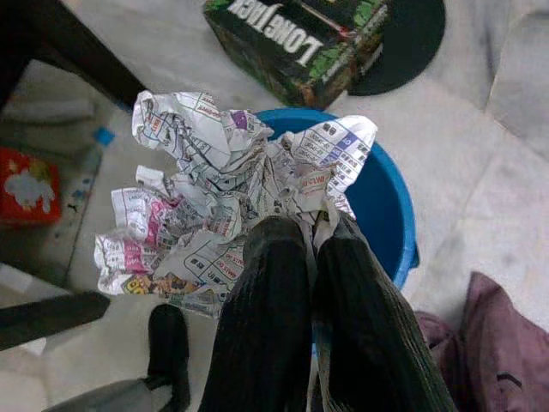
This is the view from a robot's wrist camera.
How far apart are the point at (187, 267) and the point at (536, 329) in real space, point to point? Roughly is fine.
664 mm
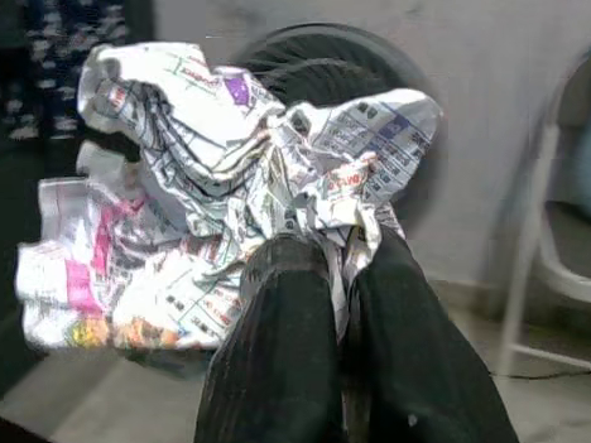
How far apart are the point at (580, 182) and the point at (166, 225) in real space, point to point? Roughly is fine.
1022 mm
